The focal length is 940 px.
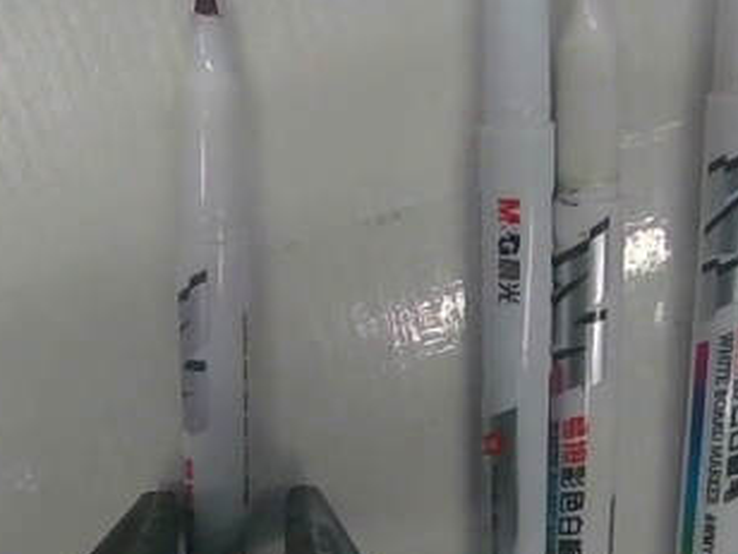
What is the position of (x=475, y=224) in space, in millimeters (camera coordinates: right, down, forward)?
(15, -7, 137)

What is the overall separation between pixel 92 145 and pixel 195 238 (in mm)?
19

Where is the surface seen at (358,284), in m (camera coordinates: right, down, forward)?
(-0.002, 0.001, 0.138)

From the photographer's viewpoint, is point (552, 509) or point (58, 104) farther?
point (552, 509)

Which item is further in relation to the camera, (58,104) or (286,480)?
(286,480)

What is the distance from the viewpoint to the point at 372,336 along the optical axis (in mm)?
140

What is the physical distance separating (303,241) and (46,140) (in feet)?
0.125

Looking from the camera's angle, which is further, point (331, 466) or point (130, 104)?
point (331, 466)

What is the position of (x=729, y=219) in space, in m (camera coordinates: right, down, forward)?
(0.050, -0.008, 0.136)

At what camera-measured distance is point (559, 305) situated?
137mm

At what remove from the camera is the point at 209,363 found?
134 mm

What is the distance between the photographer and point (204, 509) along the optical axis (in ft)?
0.452

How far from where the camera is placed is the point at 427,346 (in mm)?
142

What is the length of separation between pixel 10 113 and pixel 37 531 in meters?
0.066

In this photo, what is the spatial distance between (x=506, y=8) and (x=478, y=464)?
69 millimetres

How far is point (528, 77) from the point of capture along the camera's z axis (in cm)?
12.7

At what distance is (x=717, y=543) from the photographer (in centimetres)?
15.1

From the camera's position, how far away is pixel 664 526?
15.7cm

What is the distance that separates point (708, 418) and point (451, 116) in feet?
0.199

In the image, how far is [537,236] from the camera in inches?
5.19

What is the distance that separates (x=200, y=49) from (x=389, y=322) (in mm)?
47
